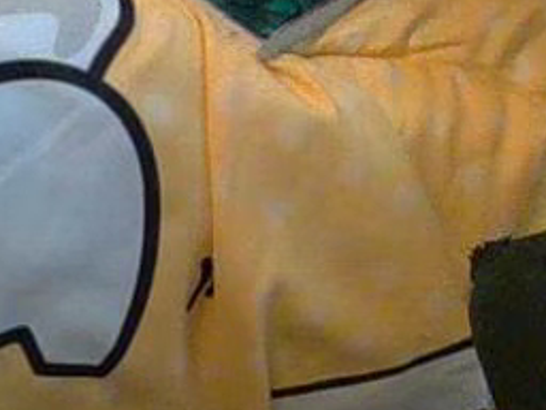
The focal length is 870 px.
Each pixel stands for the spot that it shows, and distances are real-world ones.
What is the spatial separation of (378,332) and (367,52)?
11.0 cm

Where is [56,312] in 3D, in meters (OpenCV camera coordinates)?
(-0.072, 0.036, 0.284)

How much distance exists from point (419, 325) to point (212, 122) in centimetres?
11.4

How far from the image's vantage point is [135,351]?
12.11 inches

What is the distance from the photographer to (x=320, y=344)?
331 mm

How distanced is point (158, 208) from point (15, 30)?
0.073 meters

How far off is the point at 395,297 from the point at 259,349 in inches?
2.07

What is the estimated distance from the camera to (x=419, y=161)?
0.341 metres

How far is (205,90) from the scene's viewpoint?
11.37 inches

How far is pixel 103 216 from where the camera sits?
0.900ft

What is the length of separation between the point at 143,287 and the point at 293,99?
0.268ft

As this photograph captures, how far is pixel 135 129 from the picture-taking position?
275 mm

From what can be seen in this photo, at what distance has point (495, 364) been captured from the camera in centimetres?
10.3

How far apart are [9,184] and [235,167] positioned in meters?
0.073

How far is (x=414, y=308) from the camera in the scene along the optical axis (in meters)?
0.332

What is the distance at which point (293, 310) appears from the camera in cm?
31.6

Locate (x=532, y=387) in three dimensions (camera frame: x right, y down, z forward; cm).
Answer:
(2.6, 1.9, 9.5)

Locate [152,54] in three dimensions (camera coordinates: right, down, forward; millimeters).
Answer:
(-39, -48, 278)
